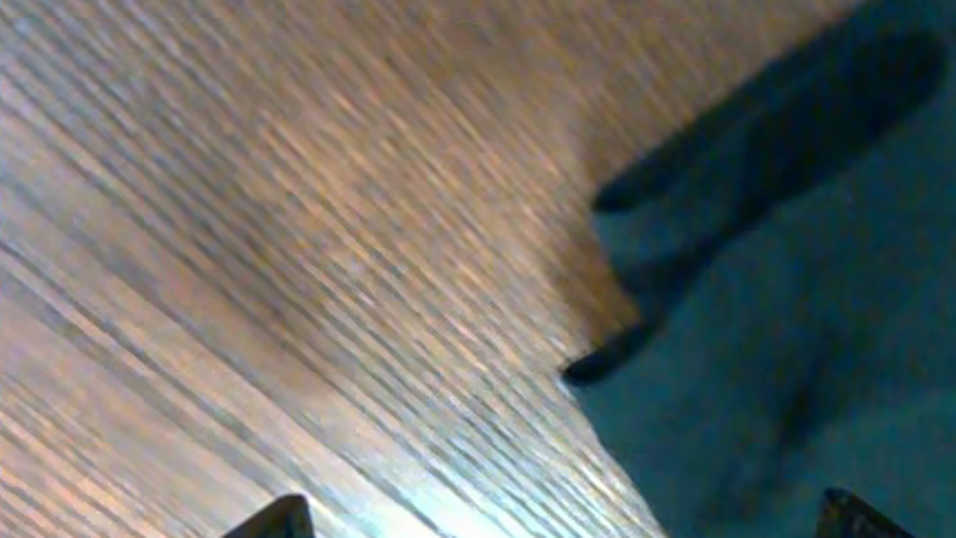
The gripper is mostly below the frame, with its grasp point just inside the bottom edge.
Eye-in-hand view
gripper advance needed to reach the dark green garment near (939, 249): 4 cm.
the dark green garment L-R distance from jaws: Right 6 cm.
